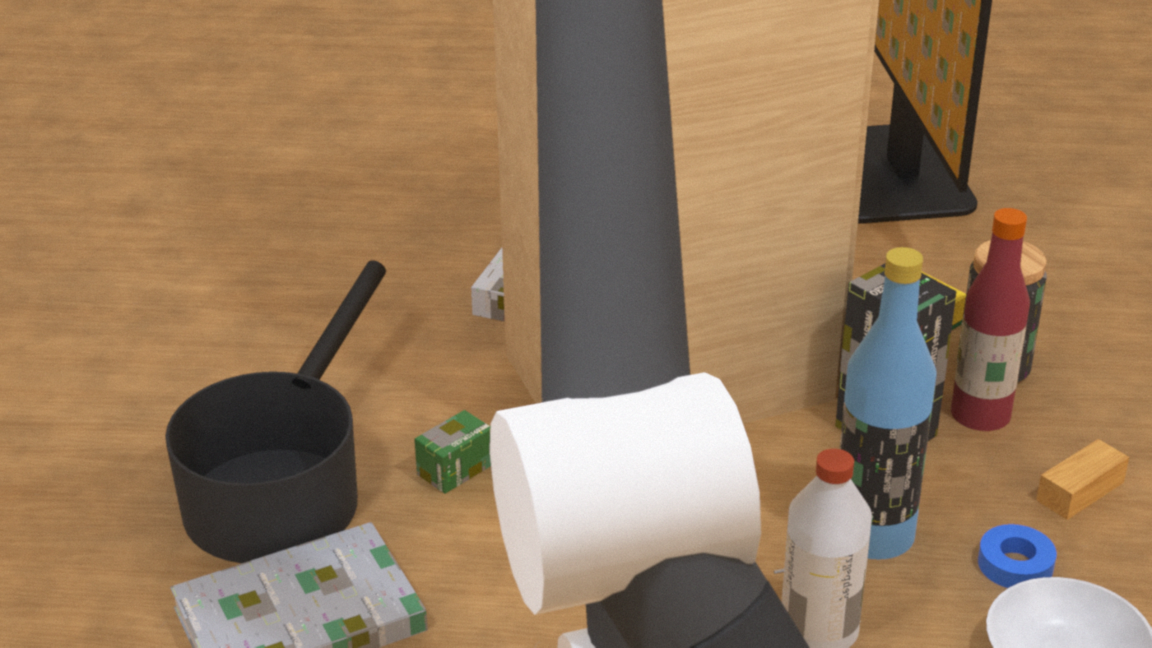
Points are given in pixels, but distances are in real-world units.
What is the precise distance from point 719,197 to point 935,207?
56.9 cm

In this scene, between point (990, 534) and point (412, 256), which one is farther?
point (412, 256)

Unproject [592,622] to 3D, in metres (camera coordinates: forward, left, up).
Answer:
(1.322, -0.012, -0.221)

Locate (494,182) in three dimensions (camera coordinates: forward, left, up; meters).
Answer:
(2.192, 0.100, 0.172)

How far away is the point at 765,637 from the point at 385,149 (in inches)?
60.43

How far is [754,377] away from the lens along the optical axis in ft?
5.790

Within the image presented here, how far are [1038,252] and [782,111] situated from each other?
1.177 feet

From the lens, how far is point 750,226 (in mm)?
1660

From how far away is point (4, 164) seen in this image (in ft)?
7.344

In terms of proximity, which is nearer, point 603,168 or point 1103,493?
point 603,168

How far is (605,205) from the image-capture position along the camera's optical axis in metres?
0.885

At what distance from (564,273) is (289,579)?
78.5 cm

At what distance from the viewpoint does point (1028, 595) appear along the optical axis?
1.550 m

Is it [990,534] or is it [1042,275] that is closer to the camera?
[990,534]

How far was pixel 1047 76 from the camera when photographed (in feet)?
7.920

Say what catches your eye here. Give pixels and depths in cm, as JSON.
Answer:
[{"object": "bottle", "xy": [891, 409], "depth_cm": 153.0}]

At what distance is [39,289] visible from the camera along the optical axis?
2.005 meters

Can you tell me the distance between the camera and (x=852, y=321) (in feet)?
5.601
